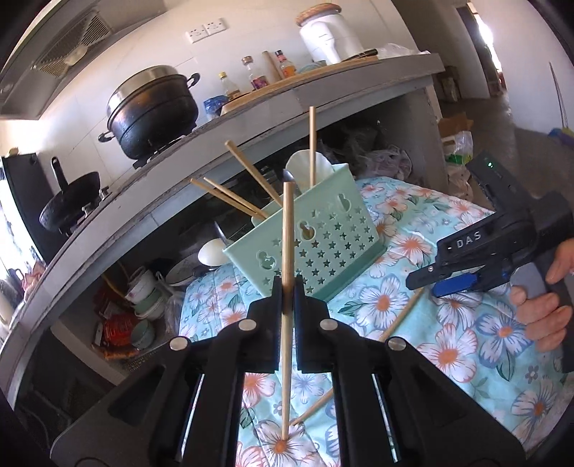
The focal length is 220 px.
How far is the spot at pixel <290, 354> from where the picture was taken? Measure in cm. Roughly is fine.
12 centimeters.
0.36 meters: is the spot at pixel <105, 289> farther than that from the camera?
Yep
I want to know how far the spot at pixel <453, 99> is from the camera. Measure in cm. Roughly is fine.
Roughly 282 centimeters from the viewpoint.
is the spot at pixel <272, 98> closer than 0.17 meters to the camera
Nope
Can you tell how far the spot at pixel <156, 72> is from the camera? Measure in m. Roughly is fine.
The spot at pixel <156, 72> sits about 0.41 meters away.
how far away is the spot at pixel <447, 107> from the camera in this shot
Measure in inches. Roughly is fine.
Roughly 108 inches from the viewpoint.
